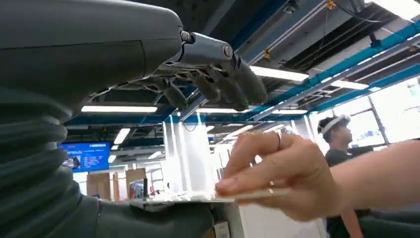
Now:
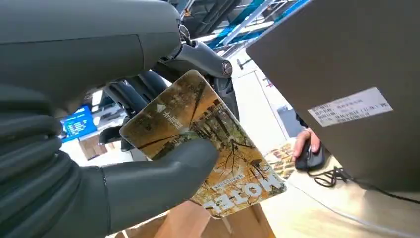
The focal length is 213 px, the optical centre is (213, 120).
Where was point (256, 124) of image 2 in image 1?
out of view
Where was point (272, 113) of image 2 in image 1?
out of view
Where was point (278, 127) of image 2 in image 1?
out of view
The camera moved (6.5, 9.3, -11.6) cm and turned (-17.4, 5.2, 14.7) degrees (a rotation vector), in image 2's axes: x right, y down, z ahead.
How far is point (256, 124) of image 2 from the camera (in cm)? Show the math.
Same point in image 1: out of view, so can't triangulate
Depth by eye ≈ 63.7 cm
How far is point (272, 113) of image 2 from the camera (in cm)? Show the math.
Same point in image 1: out of view, so can't triangulate
Depth by eye ≈ 66.5 cm
